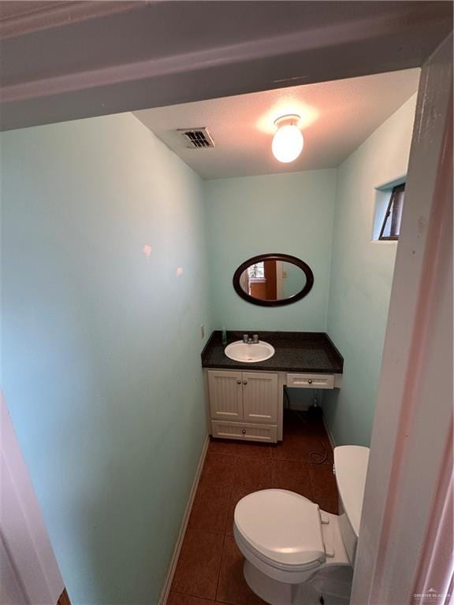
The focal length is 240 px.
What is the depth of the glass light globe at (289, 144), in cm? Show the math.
Endpoints: (287, 124), (287, 164)
Real span: about 19.0 cm
Span in the image = 164 - 124 = 40 px
Depth = focal length * real span / span in the image = 240 * 19.0 / 40 = 114.0 cm
